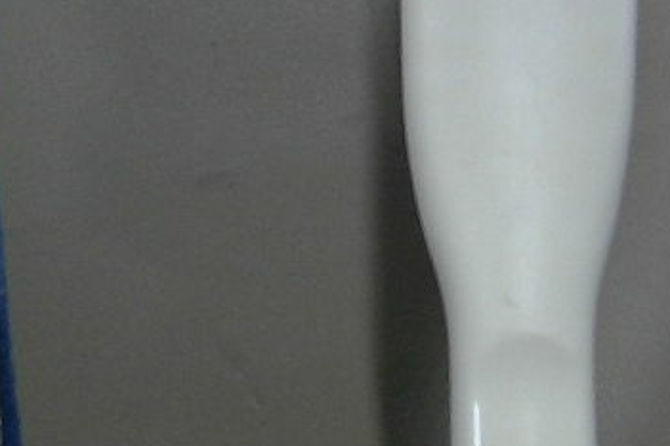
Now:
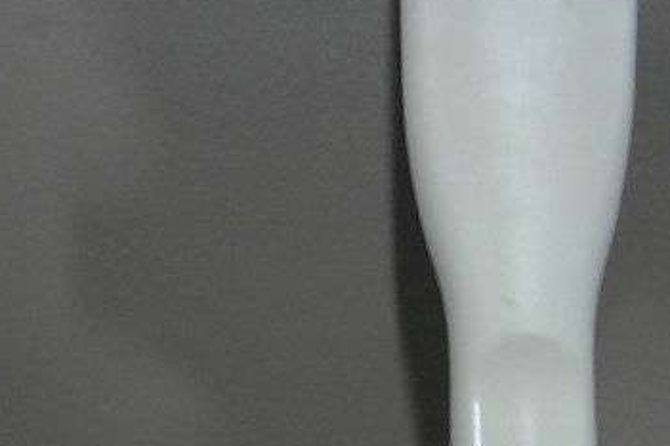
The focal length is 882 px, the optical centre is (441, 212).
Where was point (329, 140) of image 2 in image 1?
hidden
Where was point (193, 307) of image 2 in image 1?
hidden
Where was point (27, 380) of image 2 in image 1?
[340, 382]
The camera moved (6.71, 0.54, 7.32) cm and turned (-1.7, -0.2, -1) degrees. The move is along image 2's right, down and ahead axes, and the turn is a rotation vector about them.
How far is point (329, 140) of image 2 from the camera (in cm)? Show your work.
Match in image 1: hidden, so can't triangulate
Depth by eye ≈ 20.8 cm
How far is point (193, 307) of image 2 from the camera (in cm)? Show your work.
Match in image 1: hidden, so can't triangulate
Depth by eye ≈ 21.2 cm
